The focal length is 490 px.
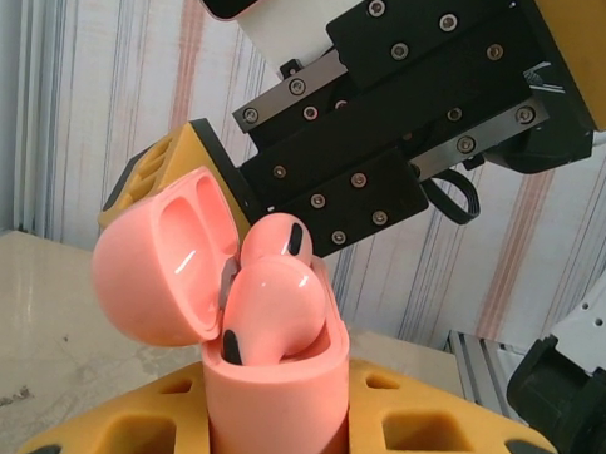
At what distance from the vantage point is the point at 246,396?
6.2cm

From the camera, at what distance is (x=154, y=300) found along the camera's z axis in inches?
2.52

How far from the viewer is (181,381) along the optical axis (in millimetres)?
79

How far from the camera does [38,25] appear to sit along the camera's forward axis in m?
0.737

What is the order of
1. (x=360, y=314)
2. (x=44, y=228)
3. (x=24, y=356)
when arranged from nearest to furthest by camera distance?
(x=24, y=356) → (x=360, y=314) → (x=44, y=228)

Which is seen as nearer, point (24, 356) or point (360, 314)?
point (24, 356)

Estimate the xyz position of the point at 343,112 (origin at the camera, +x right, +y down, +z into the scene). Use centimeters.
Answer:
(1.3, -3.8, 16.0)

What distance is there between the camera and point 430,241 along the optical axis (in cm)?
73.7

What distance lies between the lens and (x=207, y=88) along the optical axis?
73.6cm

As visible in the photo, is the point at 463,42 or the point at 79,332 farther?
the point at 79,332

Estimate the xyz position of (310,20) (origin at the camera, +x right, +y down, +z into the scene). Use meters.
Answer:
(0.003, -0.069, 0.163)

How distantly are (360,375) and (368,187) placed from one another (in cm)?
9.4

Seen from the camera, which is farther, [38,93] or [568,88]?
[38,93]

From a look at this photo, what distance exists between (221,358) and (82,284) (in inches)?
26.37

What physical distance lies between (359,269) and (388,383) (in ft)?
2.271

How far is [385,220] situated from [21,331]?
1.702 ft

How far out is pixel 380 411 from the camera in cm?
7.1

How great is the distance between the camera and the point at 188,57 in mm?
728

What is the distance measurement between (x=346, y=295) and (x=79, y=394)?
1.402ft

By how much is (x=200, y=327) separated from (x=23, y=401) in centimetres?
47.2

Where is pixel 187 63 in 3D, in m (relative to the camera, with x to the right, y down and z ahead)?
(-0.176, -0.250, 0.732)

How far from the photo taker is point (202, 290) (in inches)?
2.92

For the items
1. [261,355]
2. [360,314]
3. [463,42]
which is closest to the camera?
[261,355]
